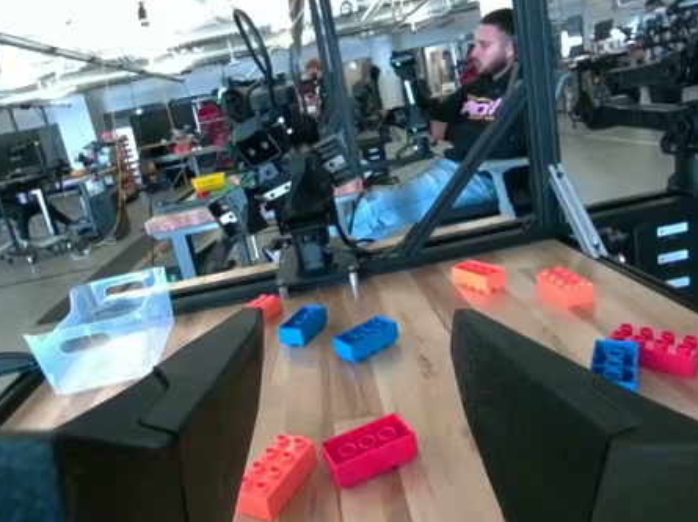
> Is the sign of range_to(the blue brick at 301,328) minus range_to(the red block at 374,447) positive or negative? Format: JSON
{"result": "positive"}
> In a re-render with exponential distance fog, which would show weaker contrast, the blue brick at 301,328 or the red block at 374,447? Format: JSON
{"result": "the blue brick"}
